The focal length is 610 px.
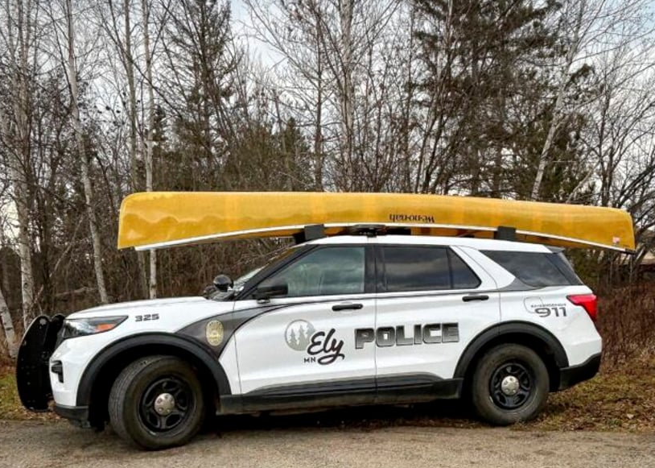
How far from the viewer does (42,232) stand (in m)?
11.7

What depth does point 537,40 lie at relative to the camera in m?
12.1

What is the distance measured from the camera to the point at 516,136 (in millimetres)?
12569

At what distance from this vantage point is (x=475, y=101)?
36.3 feet

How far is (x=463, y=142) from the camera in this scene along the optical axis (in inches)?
447

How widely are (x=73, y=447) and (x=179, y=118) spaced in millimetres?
9105

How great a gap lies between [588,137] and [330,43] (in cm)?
835

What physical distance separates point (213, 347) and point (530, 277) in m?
3.15

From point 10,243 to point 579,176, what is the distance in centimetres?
1320

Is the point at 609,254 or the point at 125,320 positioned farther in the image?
the point at 609,254

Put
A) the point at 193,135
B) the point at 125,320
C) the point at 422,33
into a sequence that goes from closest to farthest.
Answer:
the point at 125,320 → the point at 422,33 → the point at 193,135

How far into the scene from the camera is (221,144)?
1345 centimetres

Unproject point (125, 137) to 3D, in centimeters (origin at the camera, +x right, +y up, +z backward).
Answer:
(-445, 212, -1350)

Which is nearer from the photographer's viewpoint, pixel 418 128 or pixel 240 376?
pixel 240 376

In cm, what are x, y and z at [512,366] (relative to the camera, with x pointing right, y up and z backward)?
(182, -129, -597)

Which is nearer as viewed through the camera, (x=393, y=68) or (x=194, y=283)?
(x=393, y=68)

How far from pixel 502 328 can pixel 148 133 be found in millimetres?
10749

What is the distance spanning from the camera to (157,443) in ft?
16.8

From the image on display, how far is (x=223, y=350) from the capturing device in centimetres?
523

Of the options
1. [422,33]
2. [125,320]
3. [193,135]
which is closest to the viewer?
[125,320]

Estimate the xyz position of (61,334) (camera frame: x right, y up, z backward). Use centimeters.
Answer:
(-231, -87, -533)

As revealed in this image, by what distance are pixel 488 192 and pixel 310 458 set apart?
904 cm

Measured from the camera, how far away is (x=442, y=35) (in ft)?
35.8
